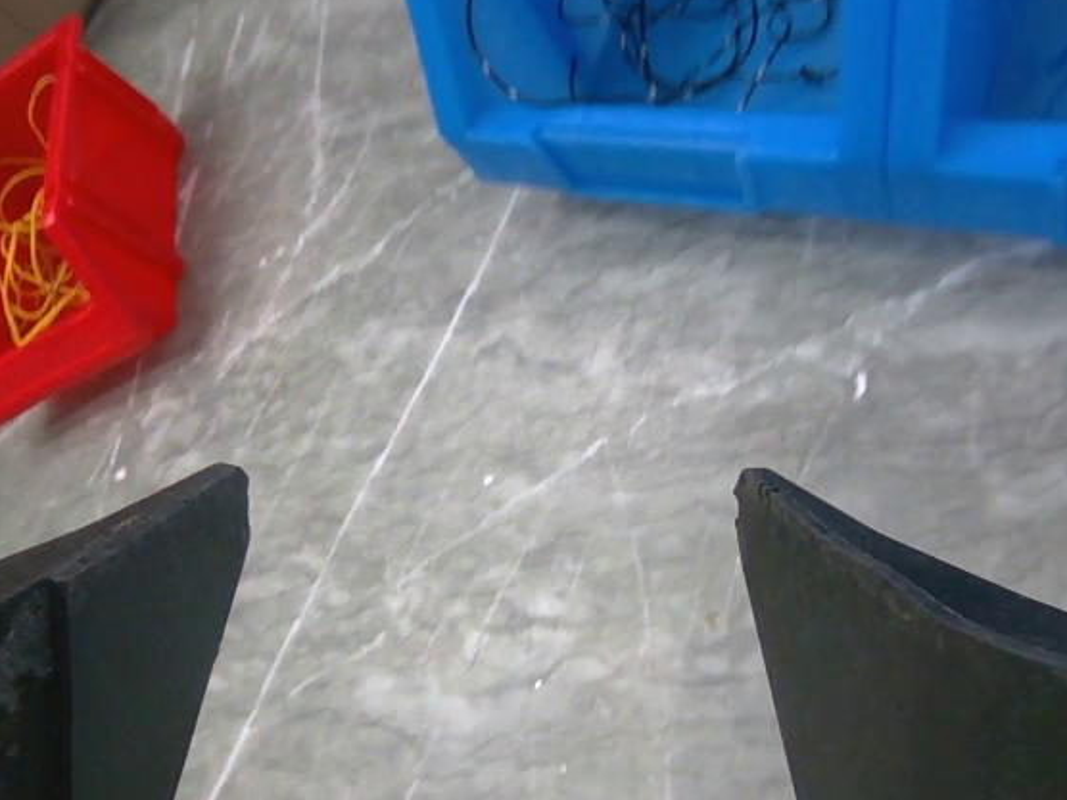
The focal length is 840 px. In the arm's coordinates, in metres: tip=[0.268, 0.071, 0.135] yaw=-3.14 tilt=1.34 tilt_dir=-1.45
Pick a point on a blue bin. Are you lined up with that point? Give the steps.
Blue bin: pixel (751, 133)
Going straight down, the gripper lands at: (693, 605)
Offset right in the picture ~ 0.044 m
Offset up in the picture ~ 0.121 m
Picture right, in the arm's axes = (cos(yaw), sin(yaw)) = (cos(-3.14), sin(-3.14)) = (-1.000, -0.002)
Picture up, in the arm's axes = (-sin(yaw), cos(yaw)) = (0.002, -1.000)
Move = offset right * picture right + offset up * picture up = 0.044 * (-1.000, -0.002) + 0.121 * (0.002, -1.000) = (-0.044, -0.121) m
Goal = tip + move = (0.268, 0.071) + (-0.044, -0.121) = (0.224, -0.050) m
Length of the move = sqrt((-0.044)**2 + (-0.121)**2) = 0.129 m
Lined up (within 0.02 m)? 0.129 >= 0.02, so no
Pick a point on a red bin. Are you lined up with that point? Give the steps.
Red bin: pixel (112, 148)
Going straight down, the gripper lands at: (693, 605)
Offset right in the picture ~ -0.257 m
Offset up in the picture ~ 0.231 m
Picture right, in the arm's axes = (cos(yaw), sin(yaw)) = (cos(-3.14), sin(-3.14)) = (-1.000, -0.002)
Picture up, in the arm's axes = (-sin(yaw), cos(yaw)) = (0.002, -1.000)
Move = offset right * picture right + offset up * picture up = -0.257 * (-1.000, -0.002) + 0.231 * (0.002, -1.000) = (0.257, -0.230) m
Goal = tip + move = (0.268, 0.071) + (0.257, -0.230) = (0.525, -0.159) m
Length of the move = sqrt(0.257**2 + (-0.230)**2) = 0.345 m
Lined up (within 0.02 m)? 0.345 >= 0.02, so no
